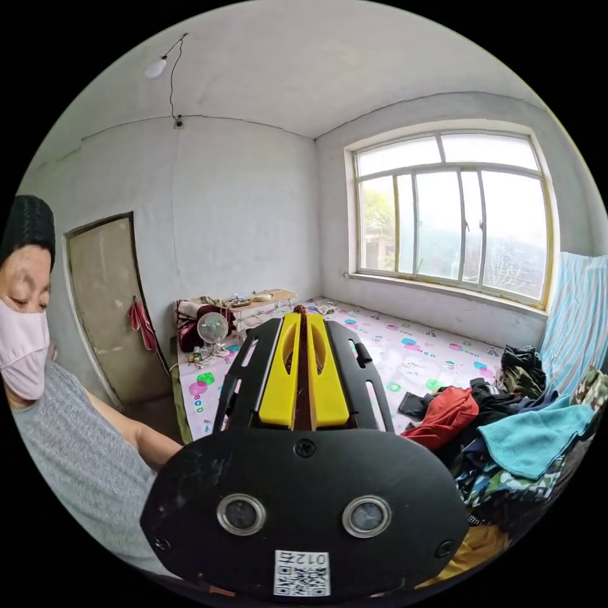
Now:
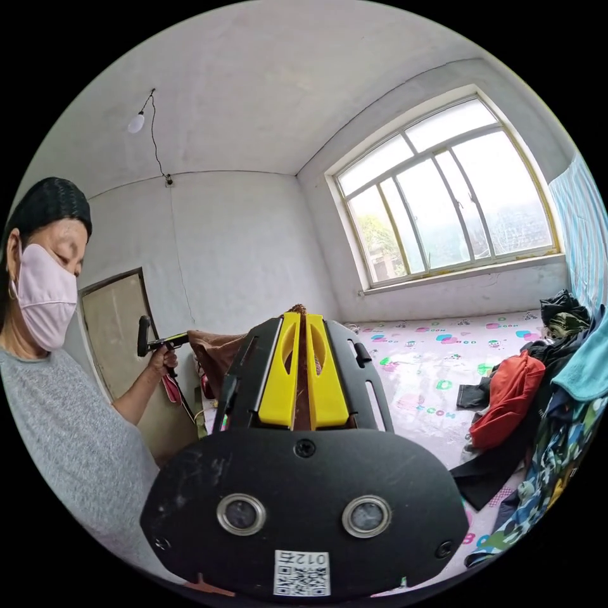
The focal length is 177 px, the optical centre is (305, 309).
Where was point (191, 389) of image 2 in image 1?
[167, 339]
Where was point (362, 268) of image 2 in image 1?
[354, 250]
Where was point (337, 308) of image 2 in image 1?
[320, 282]
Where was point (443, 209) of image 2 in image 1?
[449, 224]
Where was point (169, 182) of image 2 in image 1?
[178, 124]
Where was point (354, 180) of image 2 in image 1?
[373, 163]
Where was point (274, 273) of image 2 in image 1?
[267, 236]
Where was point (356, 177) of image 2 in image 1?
[376, 161]
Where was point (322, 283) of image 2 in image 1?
[311, 255]
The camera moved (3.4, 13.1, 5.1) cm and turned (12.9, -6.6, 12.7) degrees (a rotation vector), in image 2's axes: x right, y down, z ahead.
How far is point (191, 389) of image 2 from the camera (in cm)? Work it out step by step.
Match in image 1: (167, 339)
Lens distortion: too large to triangulate
Depth ≈ 154.1 cm
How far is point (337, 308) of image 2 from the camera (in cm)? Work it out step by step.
Match in image 1: (320, 282)
Lens distortion: small
With the camera's turn undone = (320, 282) rotated by (-12.9, 6.6, -12.7) degrees = (339, 317)
Parallax in y = 317 - 308 = 9 px, too small to triangulate
Depth ≈ 280.4 cm
